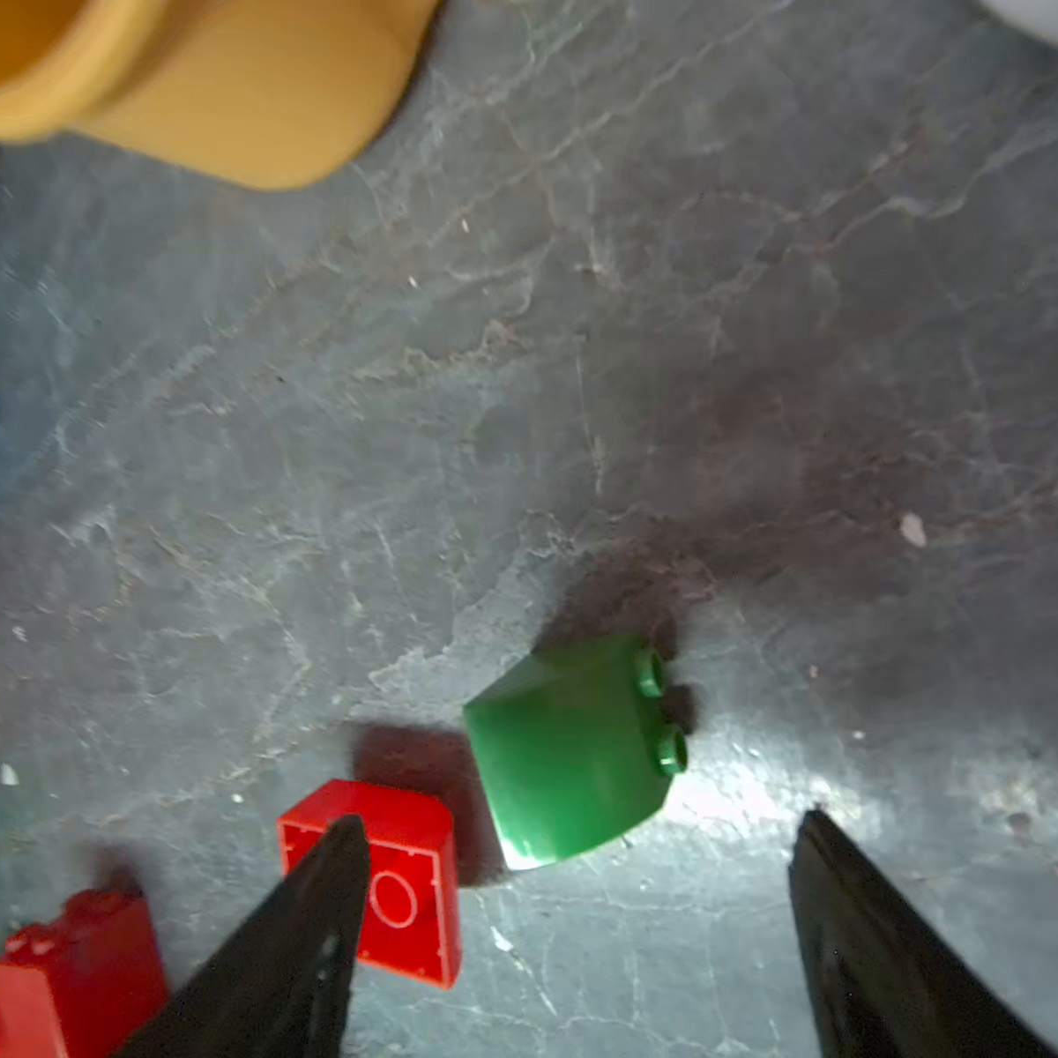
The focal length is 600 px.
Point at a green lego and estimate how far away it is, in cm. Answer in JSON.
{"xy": [580, 751], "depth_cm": 11.4}
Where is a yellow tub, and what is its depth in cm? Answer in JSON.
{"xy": [251, 90], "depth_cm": 10.5}
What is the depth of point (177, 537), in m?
0.185
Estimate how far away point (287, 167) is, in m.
0.131
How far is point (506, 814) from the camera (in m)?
0.116
